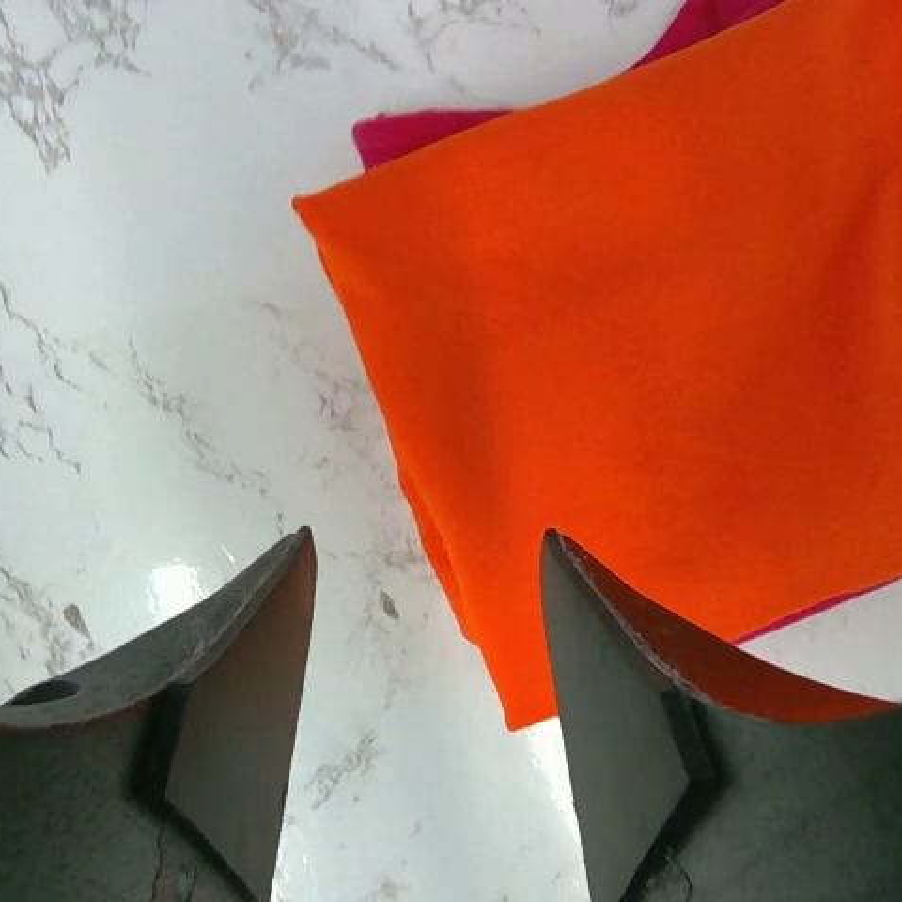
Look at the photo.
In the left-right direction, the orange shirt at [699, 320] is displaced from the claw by 9 cm right.
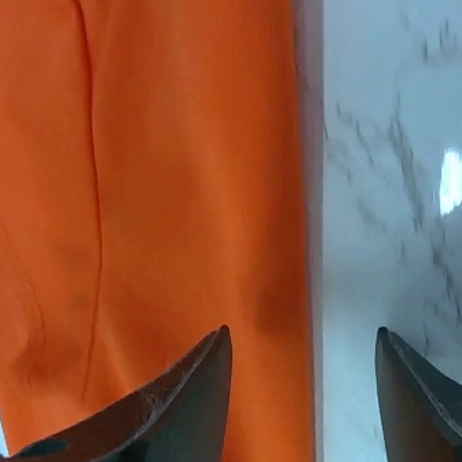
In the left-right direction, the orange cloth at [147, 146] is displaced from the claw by 5 cm left.
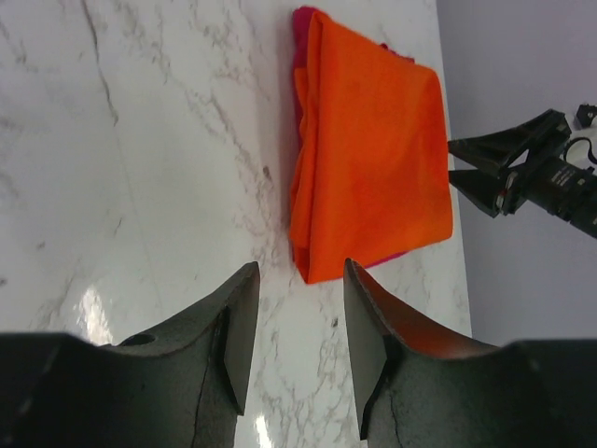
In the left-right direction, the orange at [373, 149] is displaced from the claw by 6 cm right.
